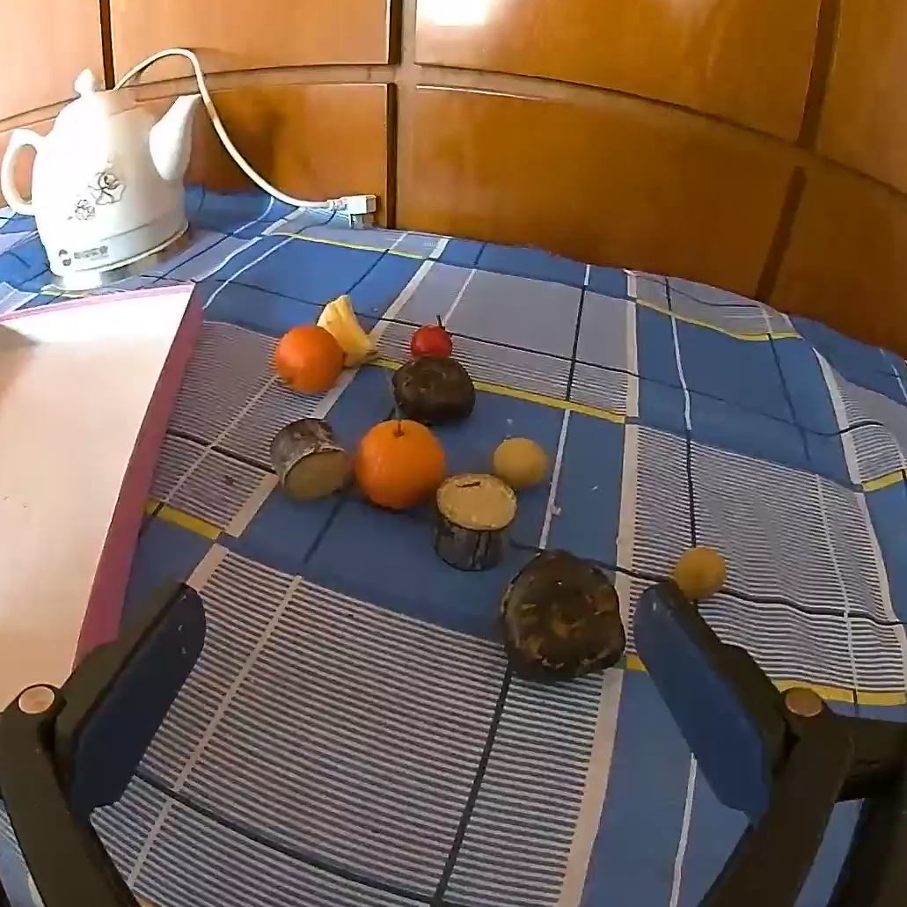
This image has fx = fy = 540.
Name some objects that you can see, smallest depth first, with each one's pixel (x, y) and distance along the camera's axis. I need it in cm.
1. dark brown round object: [560, 618], 18.1 cm
2. small yellow round fruit: [699, 572], 20.6 cm
3. small metal can: [476, 512], 21.8 cm
4. small metal can: [308, 461], 23.1 cm
5. orange fruit: [399, 464], 23.3 cm
6. small yellow round fruit: [521, 463], 25.4 cm
7. dark brown round object: [428, 390], 28.7 cm
8. orange fruit: [308, 359], 29.1 cm
9. yellow fruit wedge: [338, 318], 32.5 cm
10. red strawberry: [435, 340], 32.5 cm
11. white electric kettle: [106, 197], 37.0 cm

